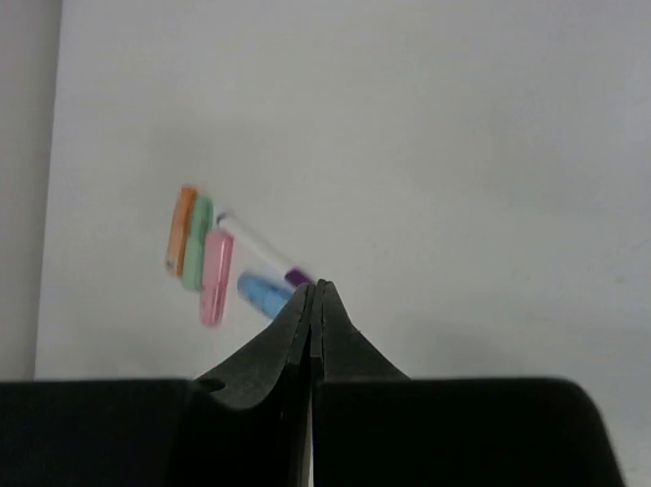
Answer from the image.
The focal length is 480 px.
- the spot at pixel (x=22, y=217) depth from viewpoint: 657 millimetres
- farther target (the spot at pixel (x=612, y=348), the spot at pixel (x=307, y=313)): the spot at pixel (x=612, y=348)
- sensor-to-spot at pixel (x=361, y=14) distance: 329 millimetres
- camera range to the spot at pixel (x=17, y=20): 619 millimetres
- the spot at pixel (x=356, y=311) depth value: 335 millimetres
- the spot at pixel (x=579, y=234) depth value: 247 millimetres
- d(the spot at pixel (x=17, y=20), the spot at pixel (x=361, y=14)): 531 millimetres
